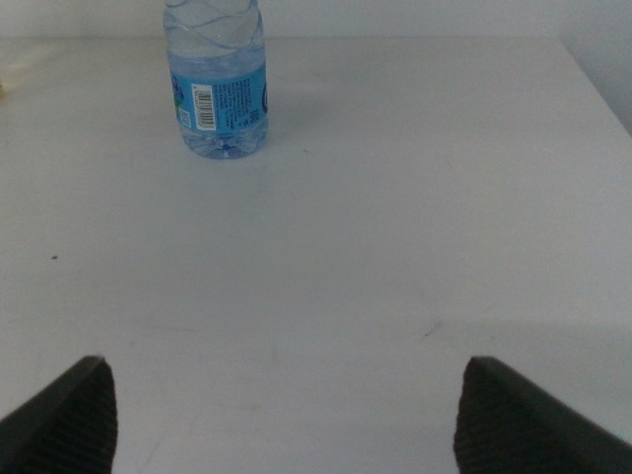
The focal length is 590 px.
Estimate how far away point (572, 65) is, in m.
0.513
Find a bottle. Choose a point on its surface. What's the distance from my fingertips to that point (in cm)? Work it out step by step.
Where the fingertips would meet: pixel (290, 394), depth: about 11.9 cm
Bottle: pixel (213, 26), depth: about 36.6 cm
Forward = object depth - fingertip depth = 36.6 - 11.9 = 24.7 cm
Right of the fingertips: about -3.3 cm
Down from the fingertips: about -16.0 cm
Distance = sqrt(forward^2 + right^2 + down^2) = sqrt(24.7^2 + (-3.3)^2 + (-16.0)^2) = 29.6 cm
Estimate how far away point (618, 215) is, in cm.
34.8
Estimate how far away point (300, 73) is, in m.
0.525
